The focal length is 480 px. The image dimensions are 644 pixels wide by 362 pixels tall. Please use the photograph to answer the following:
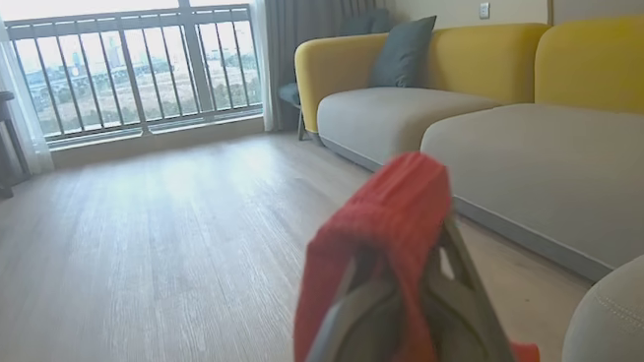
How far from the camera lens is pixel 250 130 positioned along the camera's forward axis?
3.900 meters

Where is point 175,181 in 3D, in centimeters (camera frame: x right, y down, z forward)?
(-77.4, -0.1, 284.2)

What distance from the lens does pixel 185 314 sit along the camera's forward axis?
1459mm

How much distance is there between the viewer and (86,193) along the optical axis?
286.2 cm

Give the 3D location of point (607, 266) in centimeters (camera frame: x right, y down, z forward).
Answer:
(67.8, 21.0, 105.9)

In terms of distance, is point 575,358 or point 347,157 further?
point 347,157

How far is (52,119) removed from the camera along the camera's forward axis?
3658mm

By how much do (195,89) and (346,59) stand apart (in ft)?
4.717

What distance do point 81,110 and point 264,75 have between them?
1.243 metres

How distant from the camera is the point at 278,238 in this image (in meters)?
1.853

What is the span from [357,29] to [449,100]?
1710mm

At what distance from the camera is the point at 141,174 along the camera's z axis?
3.083 metres

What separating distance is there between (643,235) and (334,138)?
191.7 centimetres

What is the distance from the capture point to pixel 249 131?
3902 millimetres

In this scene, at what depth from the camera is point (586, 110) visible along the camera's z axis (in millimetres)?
1498

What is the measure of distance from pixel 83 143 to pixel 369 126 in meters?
2.272

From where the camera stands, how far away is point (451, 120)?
174.2cm

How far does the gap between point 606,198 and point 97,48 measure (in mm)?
3527

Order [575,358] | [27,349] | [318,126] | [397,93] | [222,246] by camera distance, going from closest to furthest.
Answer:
[575,358], [27,349], [222,246], [397,93], [318,126]

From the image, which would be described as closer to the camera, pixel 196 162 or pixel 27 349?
pixel 27 349

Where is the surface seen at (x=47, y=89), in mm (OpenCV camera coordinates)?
(-1800, -623, 3604)

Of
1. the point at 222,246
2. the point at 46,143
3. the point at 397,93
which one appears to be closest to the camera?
the point at 222,246

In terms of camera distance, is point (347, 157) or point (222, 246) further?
point (347, 157)
